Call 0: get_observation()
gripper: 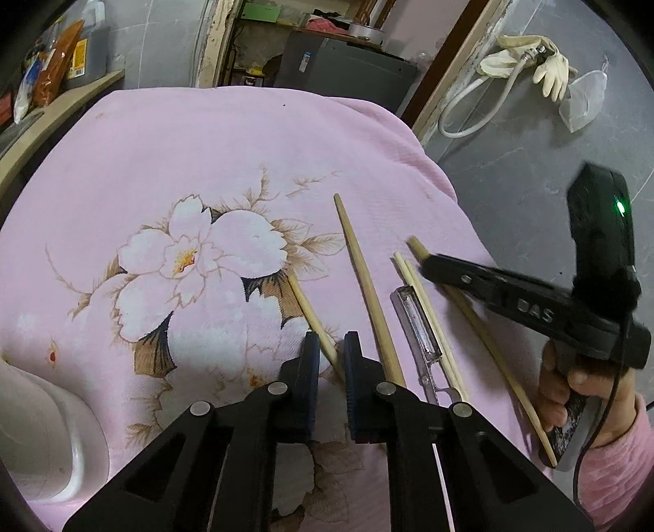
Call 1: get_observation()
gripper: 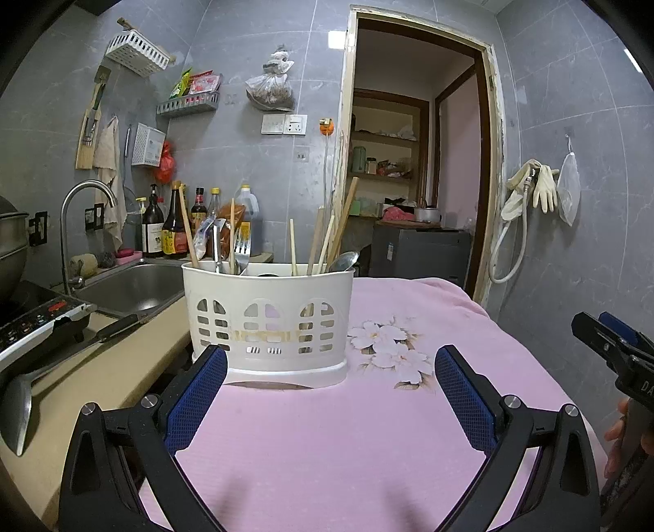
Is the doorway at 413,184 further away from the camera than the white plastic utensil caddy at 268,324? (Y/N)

Y.

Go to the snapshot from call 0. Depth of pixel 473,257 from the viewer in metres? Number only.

0.214

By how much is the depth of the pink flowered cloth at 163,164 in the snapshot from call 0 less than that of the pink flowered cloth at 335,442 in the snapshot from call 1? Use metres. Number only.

0.037

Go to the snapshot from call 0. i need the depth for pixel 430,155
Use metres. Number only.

0.810

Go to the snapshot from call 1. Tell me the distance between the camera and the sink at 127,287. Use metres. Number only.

0.590

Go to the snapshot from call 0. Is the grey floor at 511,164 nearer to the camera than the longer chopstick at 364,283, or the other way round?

longer chopstick

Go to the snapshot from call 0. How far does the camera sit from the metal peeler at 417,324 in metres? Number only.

0.147

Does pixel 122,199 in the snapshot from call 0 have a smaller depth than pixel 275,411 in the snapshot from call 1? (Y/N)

Y.

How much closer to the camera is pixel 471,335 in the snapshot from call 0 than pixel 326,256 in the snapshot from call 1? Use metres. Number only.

0.132

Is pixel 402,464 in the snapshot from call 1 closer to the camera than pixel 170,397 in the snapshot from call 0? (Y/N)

N.

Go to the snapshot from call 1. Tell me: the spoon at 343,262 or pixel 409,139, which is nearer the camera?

spoon at 343,262

